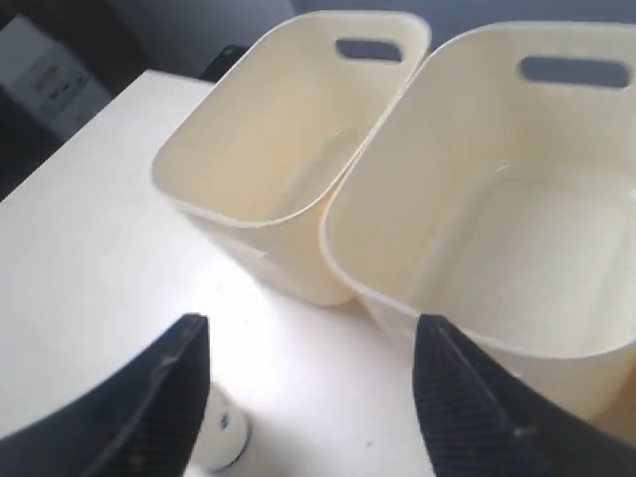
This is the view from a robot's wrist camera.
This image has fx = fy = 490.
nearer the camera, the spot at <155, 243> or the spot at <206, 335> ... the spot at <206, 335>
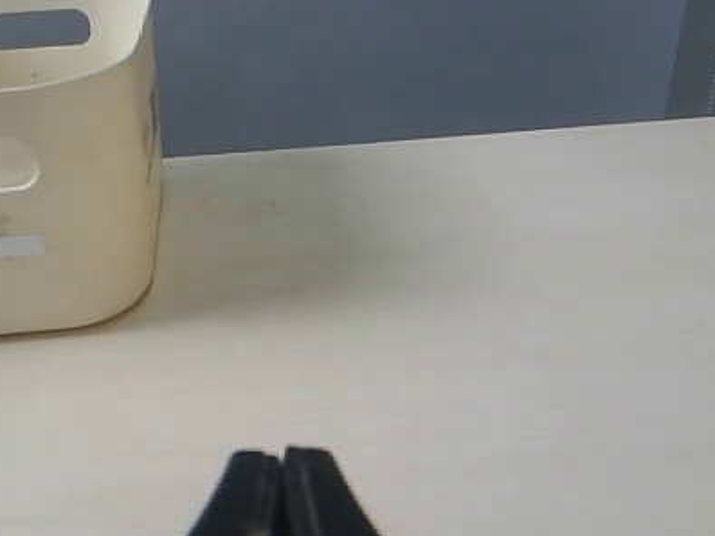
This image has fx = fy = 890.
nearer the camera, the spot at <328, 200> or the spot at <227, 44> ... the spot at <328, 200>
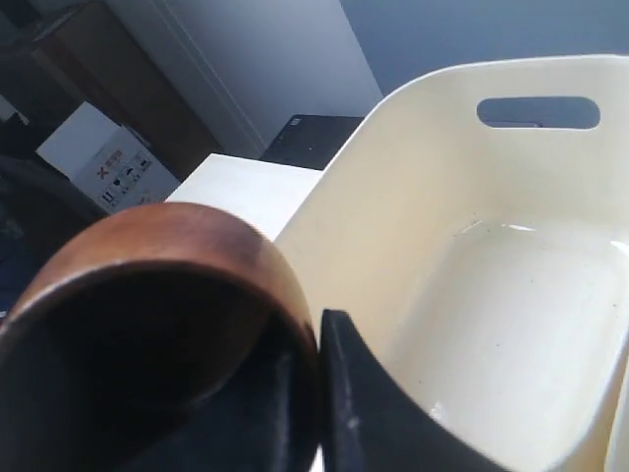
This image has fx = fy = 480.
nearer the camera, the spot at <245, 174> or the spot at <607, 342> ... the spot at <607, 342>
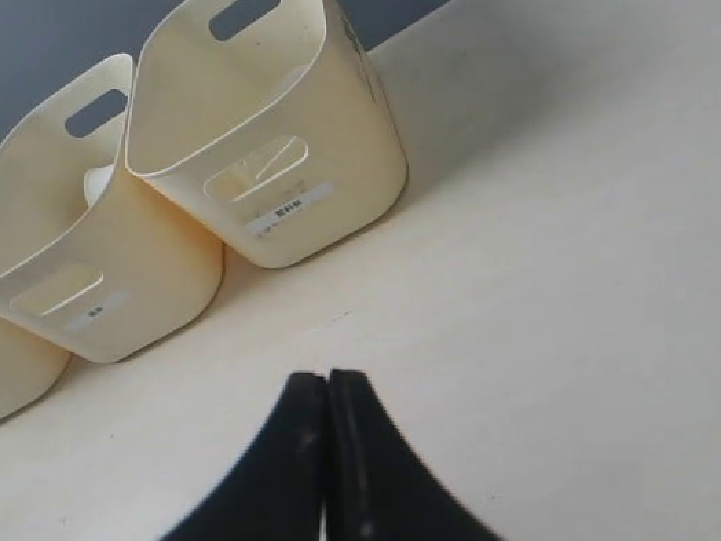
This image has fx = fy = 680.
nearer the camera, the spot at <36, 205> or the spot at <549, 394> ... the spot at <549, 394>
